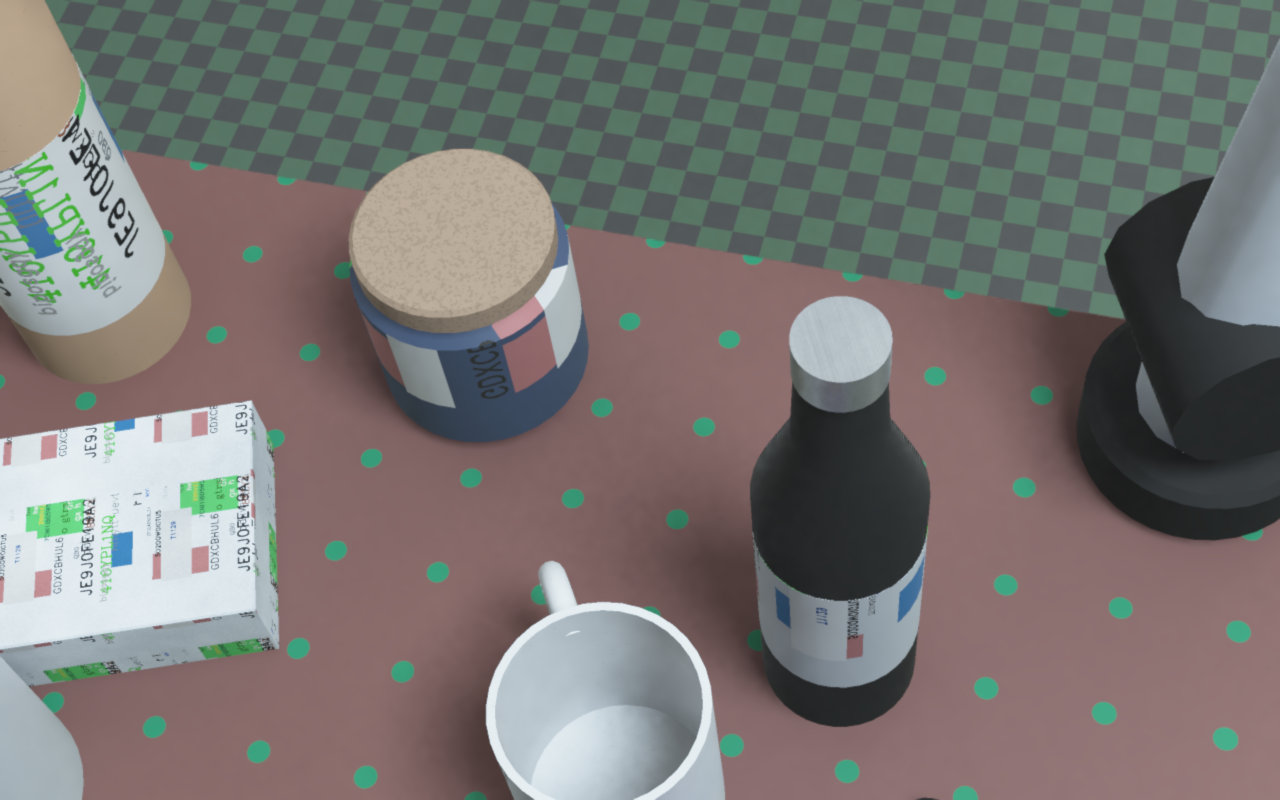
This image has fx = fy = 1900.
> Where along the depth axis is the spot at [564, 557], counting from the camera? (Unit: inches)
30.9
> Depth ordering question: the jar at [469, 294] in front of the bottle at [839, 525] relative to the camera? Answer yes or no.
No.
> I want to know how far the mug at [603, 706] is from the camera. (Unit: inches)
29.3
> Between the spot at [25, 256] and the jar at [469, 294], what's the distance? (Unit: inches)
7.3
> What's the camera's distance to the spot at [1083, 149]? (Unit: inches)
64.3
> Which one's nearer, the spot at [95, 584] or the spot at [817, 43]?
spot at [95, 584]
